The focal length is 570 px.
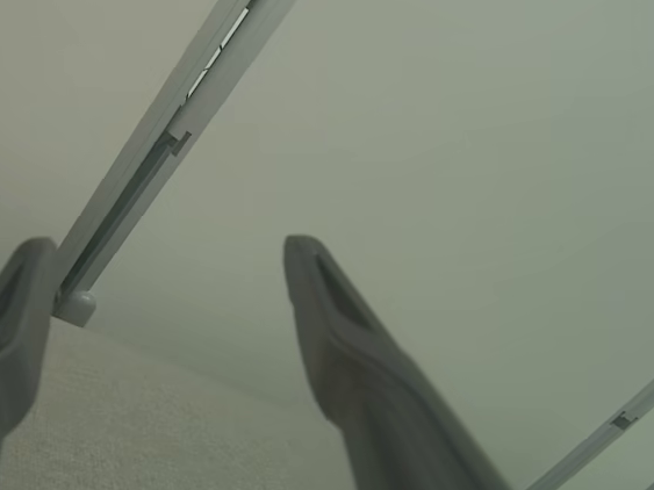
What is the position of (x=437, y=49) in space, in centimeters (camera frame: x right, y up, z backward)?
(13.1, 24.0, -73.9)

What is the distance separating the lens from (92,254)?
2.320ft

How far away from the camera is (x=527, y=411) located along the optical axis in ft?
3.80

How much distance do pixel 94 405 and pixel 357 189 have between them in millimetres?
503

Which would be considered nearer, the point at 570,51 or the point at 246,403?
the point at 246,403

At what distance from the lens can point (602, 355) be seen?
1144mm

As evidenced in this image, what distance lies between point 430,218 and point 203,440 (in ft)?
1.73

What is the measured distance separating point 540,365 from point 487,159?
43.4cm

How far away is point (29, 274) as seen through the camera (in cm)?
8.4

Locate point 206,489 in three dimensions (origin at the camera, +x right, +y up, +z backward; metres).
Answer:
(-0.081, -0.165, -0.383)

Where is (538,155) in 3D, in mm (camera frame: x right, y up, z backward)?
(282, 126, -874)

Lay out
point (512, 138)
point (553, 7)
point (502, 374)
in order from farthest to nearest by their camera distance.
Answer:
1. point (502, 374)
2. point (512, 138)
3. point (553, 7)

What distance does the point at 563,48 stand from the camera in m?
0.80

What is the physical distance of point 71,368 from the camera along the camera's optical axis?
1.279 feet

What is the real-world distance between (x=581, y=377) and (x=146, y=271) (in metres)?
0.82

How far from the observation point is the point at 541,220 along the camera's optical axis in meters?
0.94

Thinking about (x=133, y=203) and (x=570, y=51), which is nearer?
(x=133, y=203)

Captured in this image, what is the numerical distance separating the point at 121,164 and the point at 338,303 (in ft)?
2.04

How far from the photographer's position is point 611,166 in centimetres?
93.1

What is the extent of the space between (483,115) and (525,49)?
9.3 cm

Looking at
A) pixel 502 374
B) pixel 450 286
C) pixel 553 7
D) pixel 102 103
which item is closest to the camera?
pixel 102 103

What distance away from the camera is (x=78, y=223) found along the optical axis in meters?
0.67

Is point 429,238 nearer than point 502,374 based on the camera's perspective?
Yes
